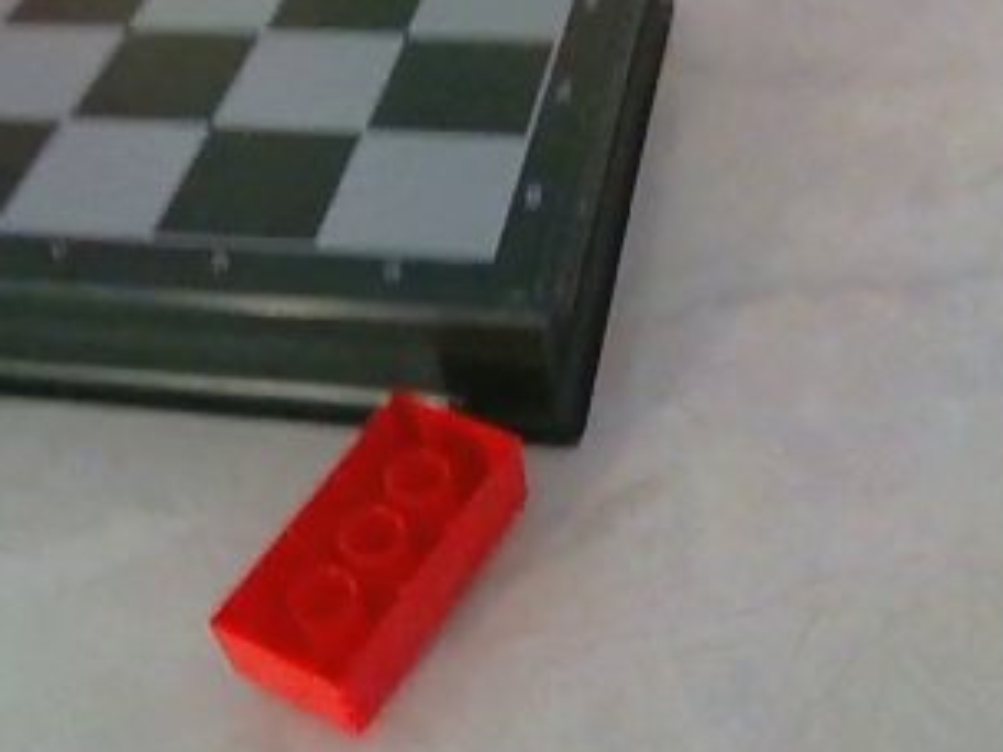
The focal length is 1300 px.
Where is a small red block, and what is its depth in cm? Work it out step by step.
Pixel: (361, 582)
Opposite edges: (275, 691), (479, 423)
Apparent size = √((479 - 275)² + (691 - 423)²) = 337 px
Actual size ≈ 6.5 cm
Distance from the camera = focal length × actual size / apparent size = 1300 × 6.5 / 337 = 25.1 cm
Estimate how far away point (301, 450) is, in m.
0.300
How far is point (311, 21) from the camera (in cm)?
34.7
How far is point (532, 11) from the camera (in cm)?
34.1
